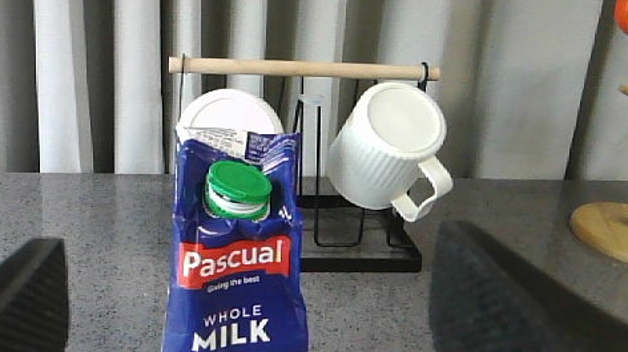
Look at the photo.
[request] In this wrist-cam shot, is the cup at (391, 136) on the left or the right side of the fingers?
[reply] To center on the cup at (391, 136), the arm must translate right.
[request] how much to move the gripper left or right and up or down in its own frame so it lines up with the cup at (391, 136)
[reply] The sideways and vertical offset from the gripper's axis to the cup at (391, 136) is 4.3 inches to the right and 5.3 inches down.
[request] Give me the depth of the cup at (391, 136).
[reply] From where the picture was taken, the cup at (391, 136) is about 20.9 inches away.
